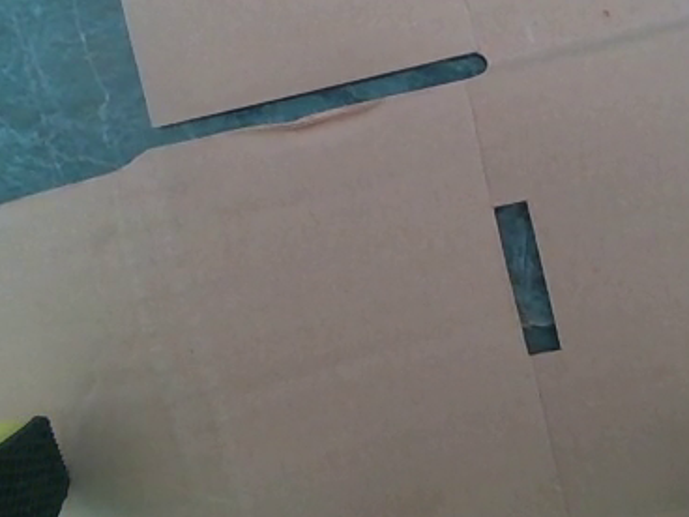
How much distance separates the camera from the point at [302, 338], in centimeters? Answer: Approximately 10.1 cm.
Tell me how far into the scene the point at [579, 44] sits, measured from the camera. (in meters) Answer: Approximately 0.091 m.
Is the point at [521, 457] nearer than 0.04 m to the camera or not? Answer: No.
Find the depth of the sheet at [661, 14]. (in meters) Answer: Approximately 0.089 m.
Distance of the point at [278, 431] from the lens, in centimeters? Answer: Approximately 10.4 cm.
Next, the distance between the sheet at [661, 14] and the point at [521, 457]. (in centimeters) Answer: Approximately 6.1 cm.
